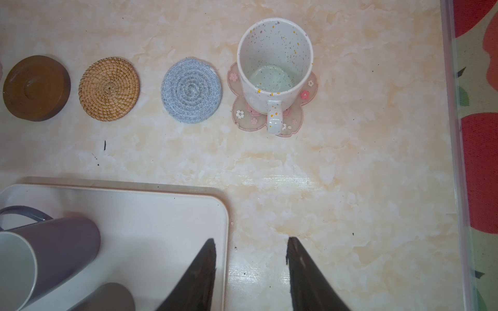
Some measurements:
will need to grip the grey-blue knitted coaster near (191, 89), how wide is it
about 10.4 centimetres
Checking: how far is the pink flower coaster near (249, 120) from my camera right now?
about 29.5 centimetres
quick check: the white speckled mug near (275, 49) or the grey-blue knitted coaster near (191, 89) closer to cam?
the white speckled mug
Measure the straight-line distance from the grey-blue knitted coaster near (191, 89) to the pink flower coaster near (249, 120).
about 11.4 centimetres
